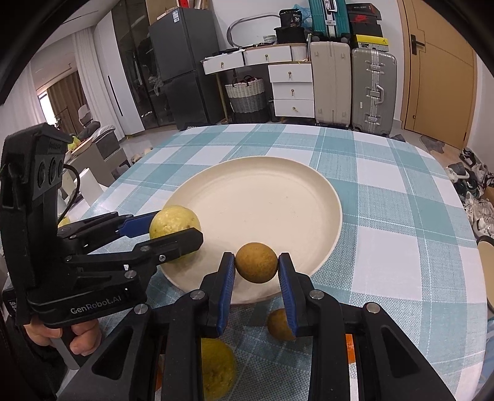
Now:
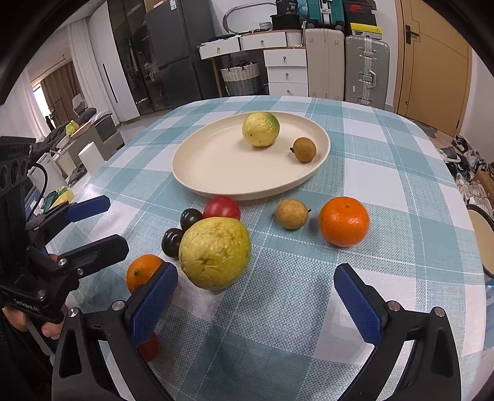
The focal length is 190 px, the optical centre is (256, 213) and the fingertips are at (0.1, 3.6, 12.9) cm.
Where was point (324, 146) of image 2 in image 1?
[335, 215]
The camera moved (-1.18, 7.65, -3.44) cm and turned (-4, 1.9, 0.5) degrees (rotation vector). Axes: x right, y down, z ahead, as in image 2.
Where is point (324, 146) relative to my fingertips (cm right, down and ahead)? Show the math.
In image 1: (335, 215)
Lens distortion: too large to triangulate
Depth ≈ 21.8 cm
Right of the camera ≈ 8.7 cm
Down from the camera ≈ -8.5 cm
Offset = (right, down, depth) - fingertips = (8.7, -8.5, 21.8) - (0.1, 3.6, 12.9) = (8.6, -12.1, 8.9) cm
Is that point where the fingertips would close? no
